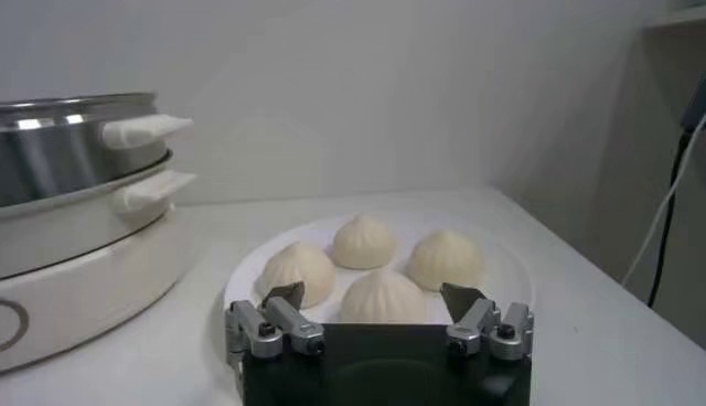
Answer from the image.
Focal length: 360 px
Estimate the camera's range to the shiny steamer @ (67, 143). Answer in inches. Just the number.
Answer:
11.8
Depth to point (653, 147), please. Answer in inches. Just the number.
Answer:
30.9
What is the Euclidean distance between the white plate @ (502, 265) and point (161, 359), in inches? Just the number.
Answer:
14.6
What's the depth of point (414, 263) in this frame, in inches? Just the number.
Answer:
15.7
